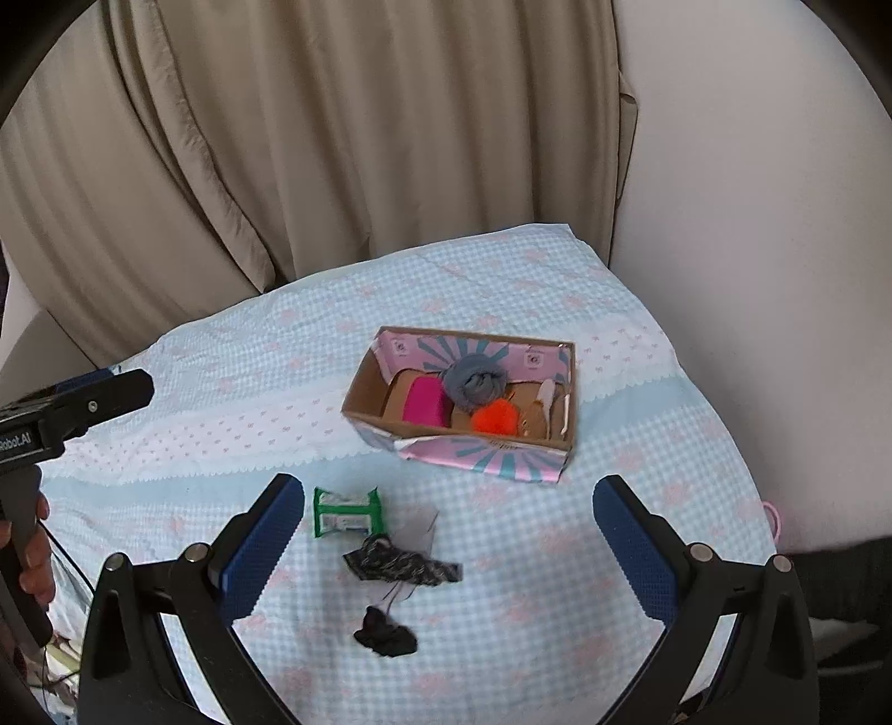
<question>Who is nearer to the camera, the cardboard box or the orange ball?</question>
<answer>orange ball</answer>
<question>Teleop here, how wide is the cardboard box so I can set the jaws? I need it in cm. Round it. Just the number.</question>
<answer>20</answer>
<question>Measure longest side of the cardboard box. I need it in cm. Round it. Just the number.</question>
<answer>31</answer>
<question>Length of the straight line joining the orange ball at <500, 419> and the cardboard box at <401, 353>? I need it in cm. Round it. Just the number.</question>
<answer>20</answer>
